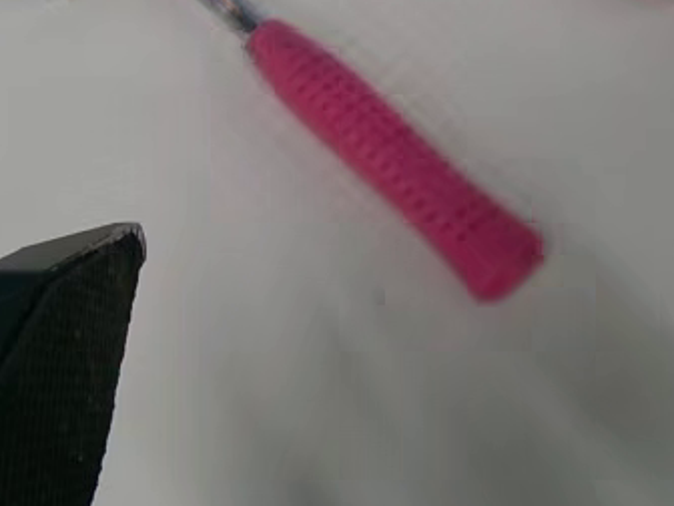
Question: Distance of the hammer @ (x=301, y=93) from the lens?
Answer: 20.6 cm

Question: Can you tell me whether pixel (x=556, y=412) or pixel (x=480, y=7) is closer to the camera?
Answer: pixel (x=556, y=412)

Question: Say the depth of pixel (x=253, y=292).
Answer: 18.9 cm

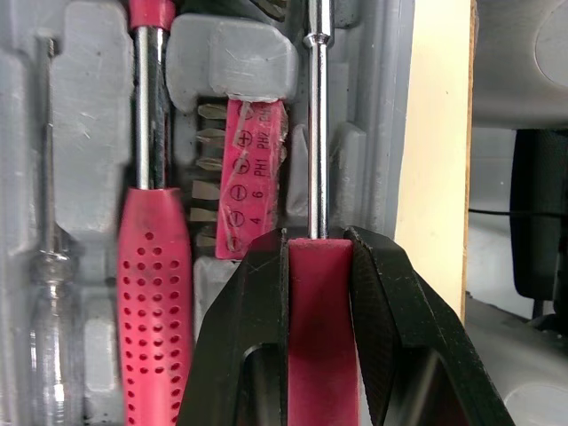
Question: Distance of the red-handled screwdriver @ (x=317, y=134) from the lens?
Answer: 10.1 cm

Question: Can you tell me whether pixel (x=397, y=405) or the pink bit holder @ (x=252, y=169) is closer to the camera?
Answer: pixel (x=397, y=405)

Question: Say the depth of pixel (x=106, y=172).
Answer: 10.0 cm

